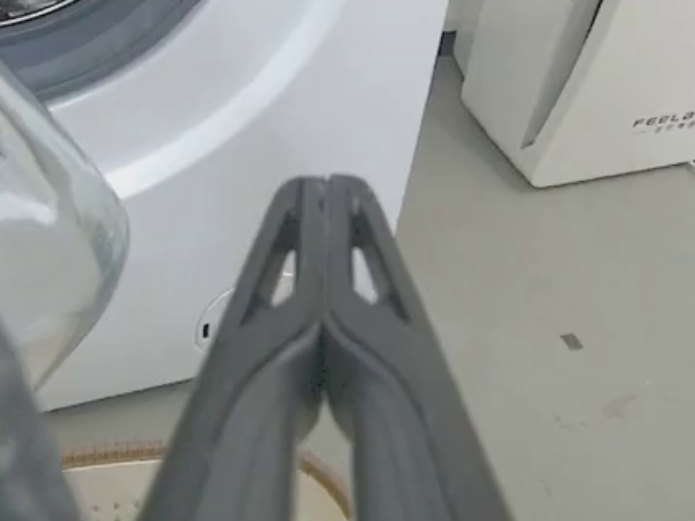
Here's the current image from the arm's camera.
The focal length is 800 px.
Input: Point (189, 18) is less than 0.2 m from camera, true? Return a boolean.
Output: False
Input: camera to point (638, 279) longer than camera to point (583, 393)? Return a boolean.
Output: True
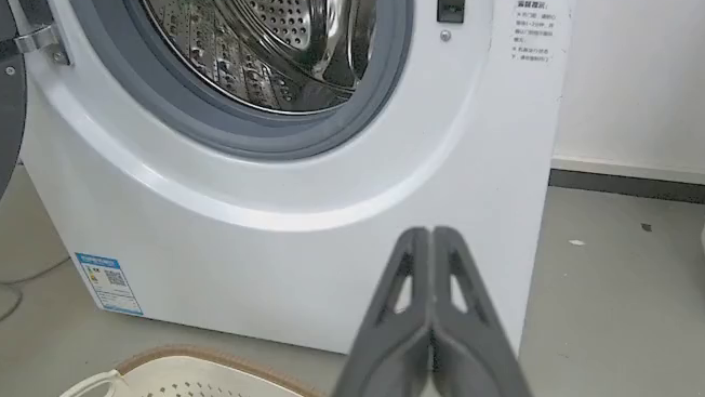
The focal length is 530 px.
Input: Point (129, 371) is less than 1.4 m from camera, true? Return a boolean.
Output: True
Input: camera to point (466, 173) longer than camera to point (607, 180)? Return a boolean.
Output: False
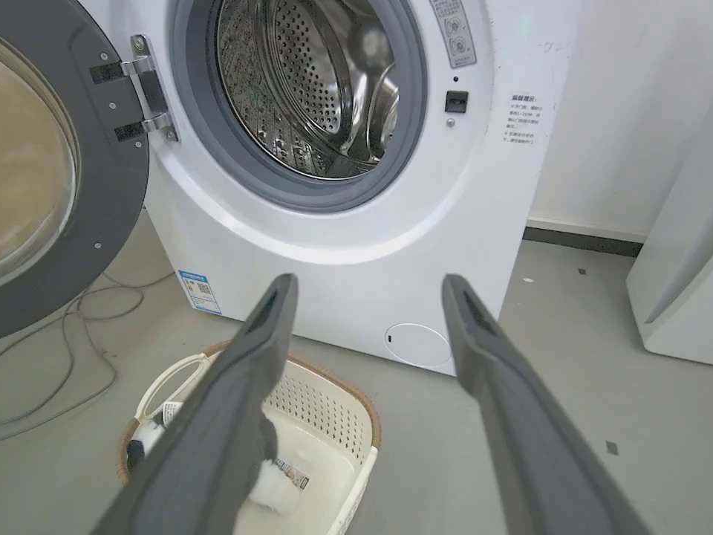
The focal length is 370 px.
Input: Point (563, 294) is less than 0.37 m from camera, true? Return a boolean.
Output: False
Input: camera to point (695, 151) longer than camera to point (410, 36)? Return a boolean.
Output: True
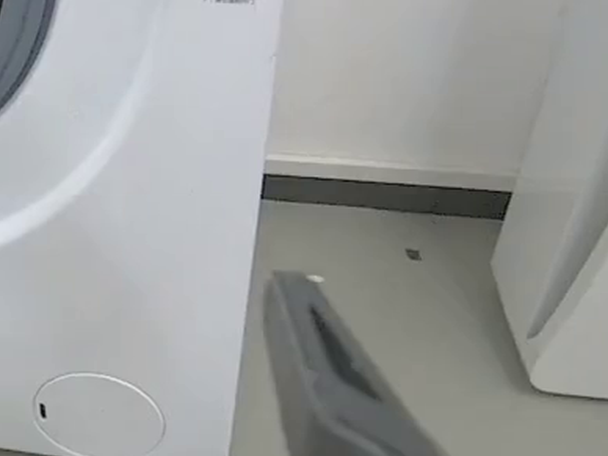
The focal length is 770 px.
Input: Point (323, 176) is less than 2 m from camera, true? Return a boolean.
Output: True
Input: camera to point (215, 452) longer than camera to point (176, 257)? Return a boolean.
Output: True
